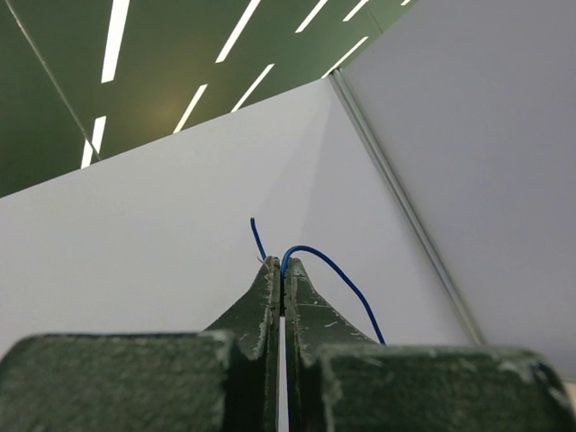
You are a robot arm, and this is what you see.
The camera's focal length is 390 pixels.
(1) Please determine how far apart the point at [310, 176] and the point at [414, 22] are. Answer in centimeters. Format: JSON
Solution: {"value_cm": 42.7}
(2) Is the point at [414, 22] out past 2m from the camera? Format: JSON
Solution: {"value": false}
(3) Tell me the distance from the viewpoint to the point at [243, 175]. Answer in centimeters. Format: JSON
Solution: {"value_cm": 90.3}
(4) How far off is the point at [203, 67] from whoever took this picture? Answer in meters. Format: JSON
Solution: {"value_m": 3.129}
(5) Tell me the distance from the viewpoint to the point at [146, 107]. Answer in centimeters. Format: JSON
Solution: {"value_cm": 315.4}
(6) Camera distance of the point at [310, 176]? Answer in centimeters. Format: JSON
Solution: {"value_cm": 99.4}
